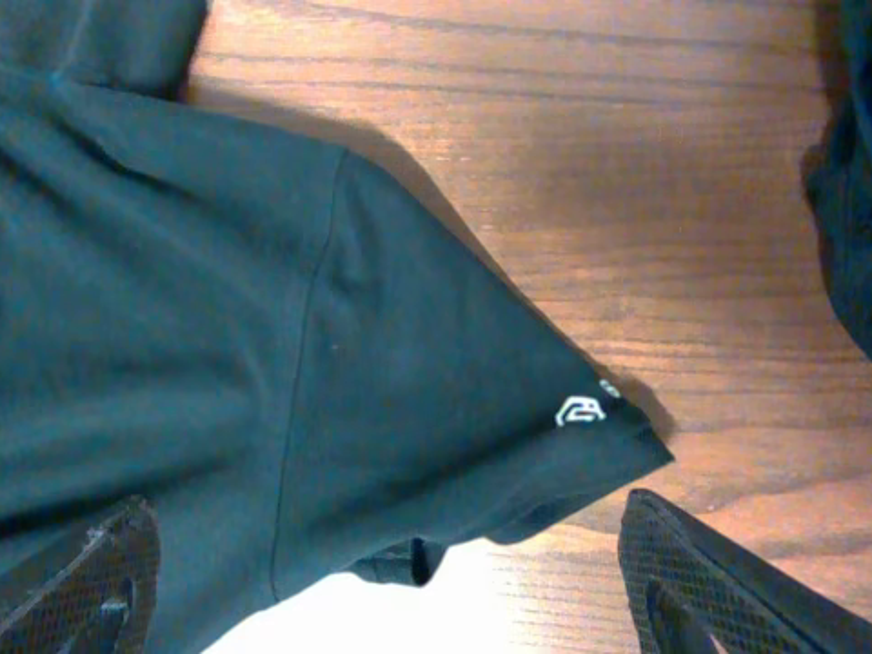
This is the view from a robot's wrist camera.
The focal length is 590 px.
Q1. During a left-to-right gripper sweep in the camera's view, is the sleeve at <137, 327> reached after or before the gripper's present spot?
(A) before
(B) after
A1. A

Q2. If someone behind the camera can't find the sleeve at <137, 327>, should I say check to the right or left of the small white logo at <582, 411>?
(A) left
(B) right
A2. A

